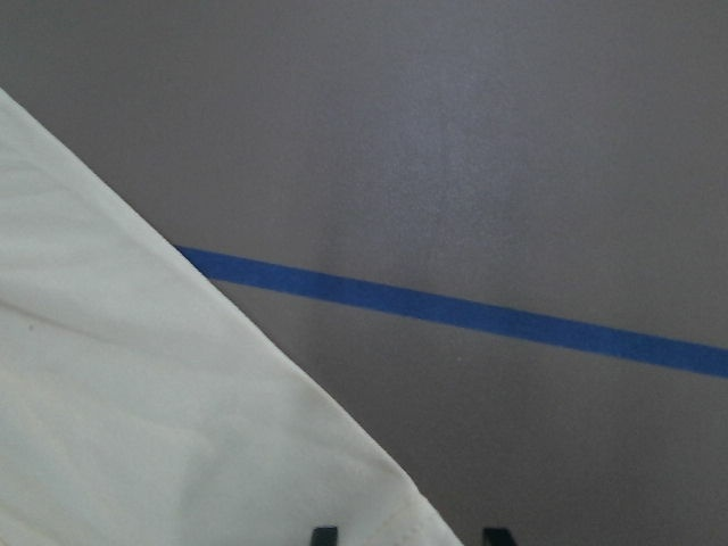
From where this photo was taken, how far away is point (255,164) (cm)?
The camera is 21 cm from point (255,164).
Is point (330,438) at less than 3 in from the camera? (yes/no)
no
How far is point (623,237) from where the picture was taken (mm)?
194 mm from the camera.
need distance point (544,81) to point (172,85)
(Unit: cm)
About 16 cm, straight-line.
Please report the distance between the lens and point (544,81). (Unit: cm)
Roughly 22 cm.
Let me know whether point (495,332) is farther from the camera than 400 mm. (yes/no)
no
